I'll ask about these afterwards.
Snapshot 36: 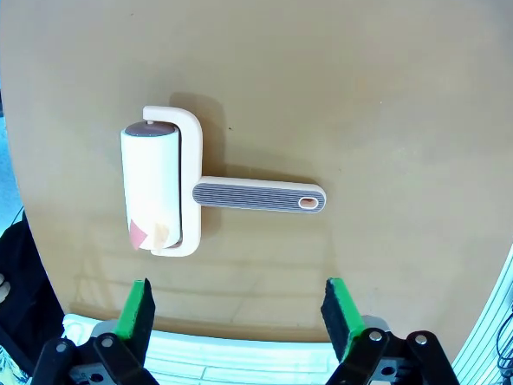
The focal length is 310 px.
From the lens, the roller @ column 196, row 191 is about 25.4 centimetres away.
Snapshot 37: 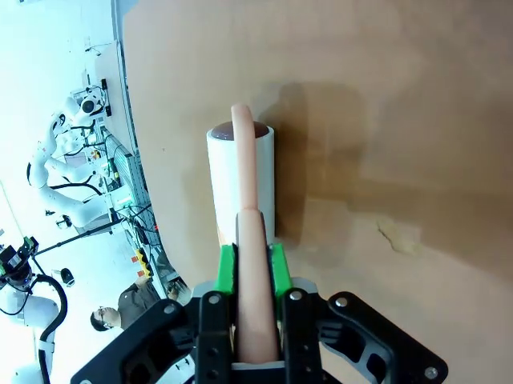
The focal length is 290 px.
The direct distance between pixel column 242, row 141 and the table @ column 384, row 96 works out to 7.9 centimetres.
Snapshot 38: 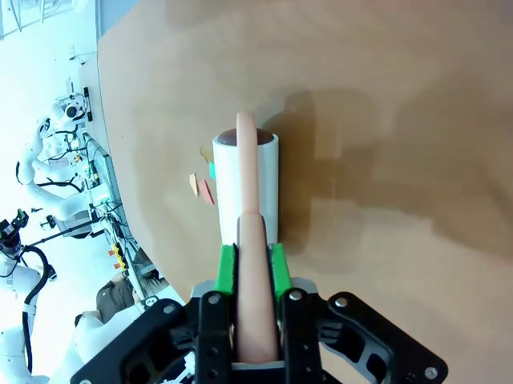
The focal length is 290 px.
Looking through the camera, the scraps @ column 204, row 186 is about 32.1 centimetres away.
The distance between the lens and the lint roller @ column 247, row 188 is 16.1 centimetres.
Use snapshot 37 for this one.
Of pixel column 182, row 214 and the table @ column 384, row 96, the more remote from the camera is pixel column 182, row 214.
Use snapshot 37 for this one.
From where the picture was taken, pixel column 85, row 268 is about 343.4 centimetres away.
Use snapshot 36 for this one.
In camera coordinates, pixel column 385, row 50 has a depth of 21.6 centimetres.
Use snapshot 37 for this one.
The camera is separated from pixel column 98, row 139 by 282.2 centimetres.
